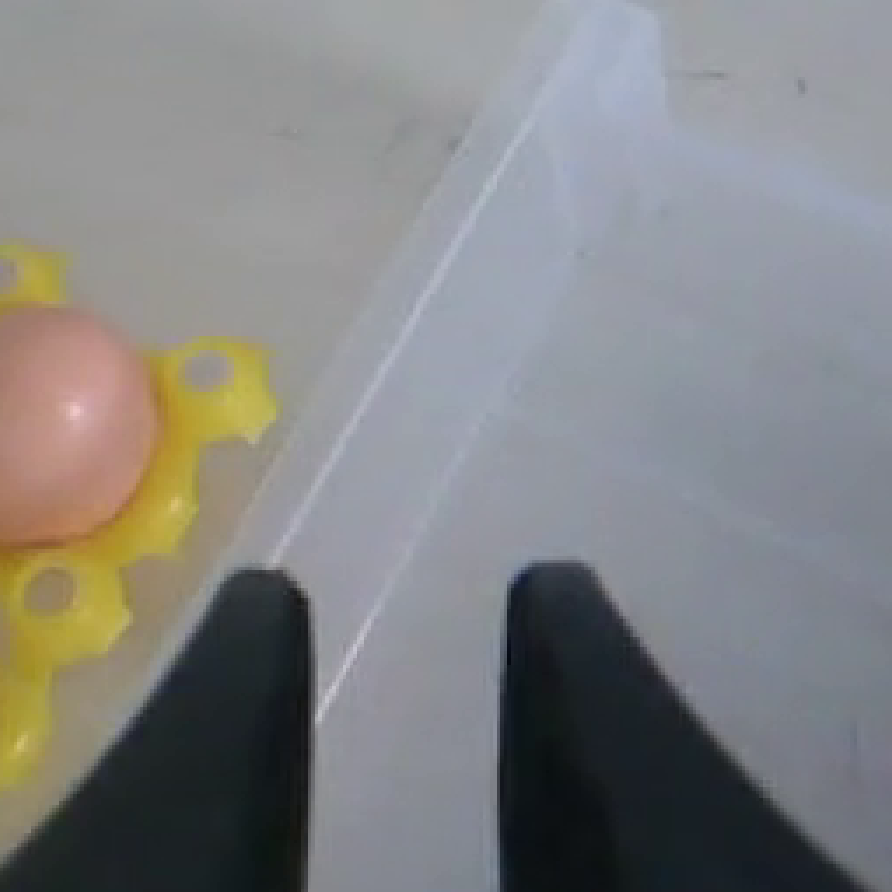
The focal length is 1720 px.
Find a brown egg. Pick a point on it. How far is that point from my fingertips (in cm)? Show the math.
Where the fingertips would meet: pixel (410, 690), depth ~ 12.0 cm
Brown egg: pixel (40, 421), depth ~ 30.9 cm
Forward = object depth - fingertip depth = 30.9 - 12.0 = 18.9 cm
Right of the fingertips ~ -6.7 cm
Down from the fingertips ~ 0.2 cm
Total distance = sqrt(forward**2 + right**2 + down**2) = sqrt(18.9**2 + (-6.7)**2 + 0.2**2) = 20.1 cm
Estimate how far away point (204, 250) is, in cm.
39.0
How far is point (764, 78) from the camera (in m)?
0.38
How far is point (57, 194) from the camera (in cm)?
40.8
